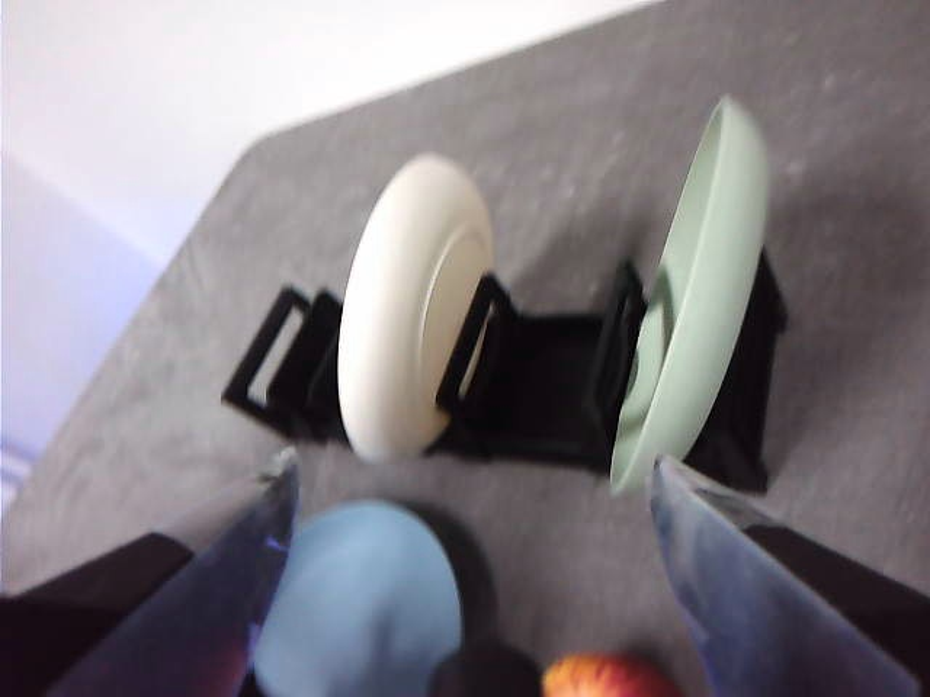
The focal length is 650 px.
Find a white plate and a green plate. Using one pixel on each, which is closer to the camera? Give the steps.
White plate: pixel (407, 312), depth ≈ 34.6 cm
Green plate: pixel (699, 292), depth ≈ 23.6 cm
Compare the depths: 23.6 < 34.6
Answer: green plate
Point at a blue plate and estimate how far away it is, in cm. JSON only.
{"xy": [365, 617], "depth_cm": 43.2}
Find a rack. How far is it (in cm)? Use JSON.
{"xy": [539, 386], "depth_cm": 46.7}
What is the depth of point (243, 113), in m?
1.022
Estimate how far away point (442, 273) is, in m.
0.374
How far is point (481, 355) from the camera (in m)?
0.470
